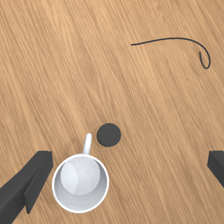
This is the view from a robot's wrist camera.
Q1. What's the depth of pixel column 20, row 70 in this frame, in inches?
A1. 17.1in

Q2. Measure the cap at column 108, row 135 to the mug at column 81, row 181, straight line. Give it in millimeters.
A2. 106mm

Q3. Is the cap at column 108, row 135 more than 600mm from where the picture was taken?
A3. no

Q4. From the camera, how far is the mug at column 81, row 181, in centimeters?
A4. 40.8cm

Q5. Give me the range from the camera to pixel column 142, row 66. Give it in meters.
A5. 0.477m

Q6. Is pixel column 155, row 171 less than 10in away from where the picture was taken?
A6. no

